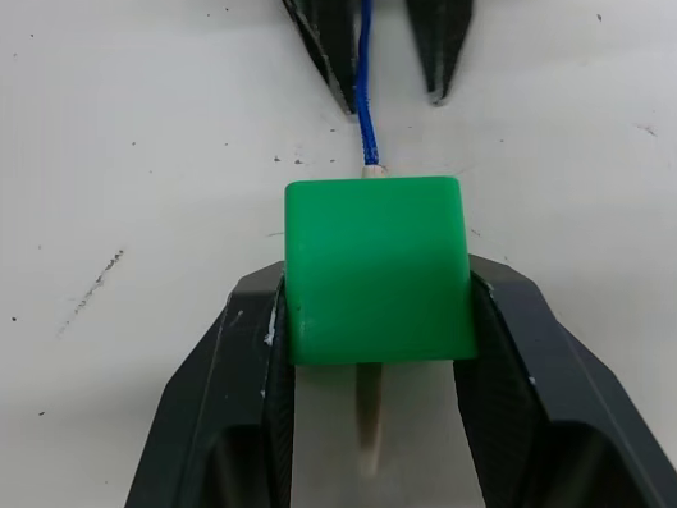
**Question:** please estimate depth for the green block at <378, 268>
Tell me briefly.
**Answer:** Estimated at 0.078 m.

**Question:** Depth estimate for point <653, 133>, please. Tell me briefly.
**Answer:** About 0.123 m from the camera.

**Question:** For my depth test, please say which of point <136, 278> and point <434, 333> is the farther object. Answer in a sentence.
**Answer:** Point <136, 278> is the farther one.

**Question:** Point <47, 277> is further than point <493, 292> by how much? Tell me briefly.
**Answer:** Around 0.033 m deeper.

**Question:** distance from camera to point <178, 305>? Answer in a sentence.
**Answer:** I'd say 0.106 m.

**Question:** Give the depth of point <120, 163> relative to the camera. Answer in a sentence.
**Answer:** That's 0.116 m.

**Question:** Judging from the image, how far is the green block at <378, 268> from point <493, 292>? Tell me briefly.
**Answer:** About 0.017 m apart.

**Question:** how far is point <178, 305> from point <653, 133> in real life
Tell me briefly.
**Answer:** About 0.119 m, straight-line.

